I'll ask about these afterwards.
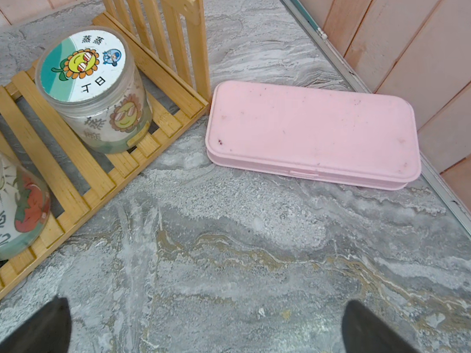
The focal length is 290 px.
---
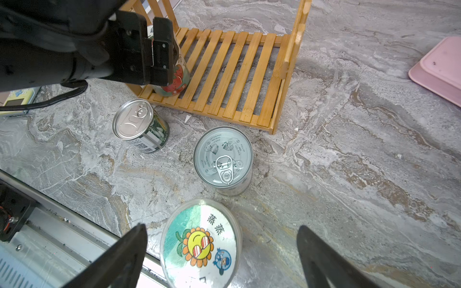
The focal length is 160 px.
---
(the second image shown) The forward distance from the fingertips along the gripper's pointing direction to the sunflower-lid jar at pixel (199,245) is 1.5 in.
